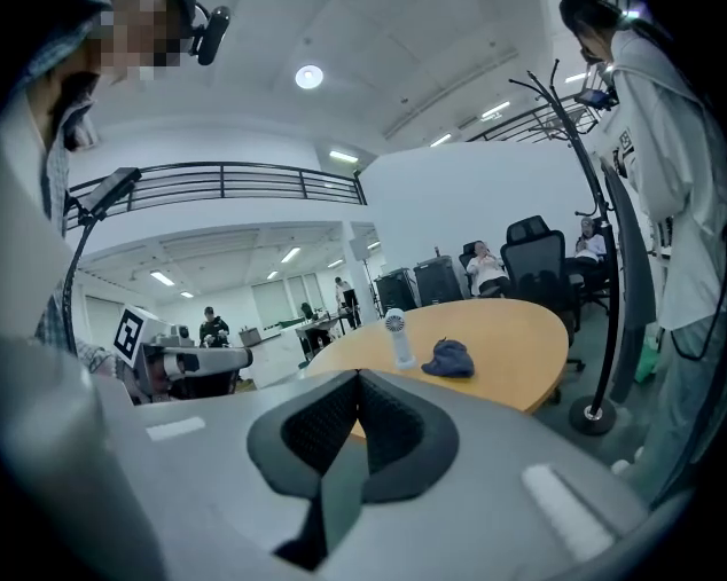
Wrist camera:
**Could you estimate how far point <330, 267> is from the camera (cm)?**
About 603.2 cm.

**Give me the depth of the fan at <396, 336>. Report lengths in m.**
It's about 0.467 m away.

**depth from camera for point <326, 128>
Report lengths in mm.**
The depth is 3404 mm.

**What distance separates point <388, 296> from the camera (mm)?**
3018 mm from the camera.

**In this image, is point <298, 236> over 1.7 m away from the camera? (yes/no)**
Yes.

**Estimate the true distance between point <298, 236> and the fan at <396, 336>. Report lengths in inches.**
Roughly 156.5 in in a straight line.

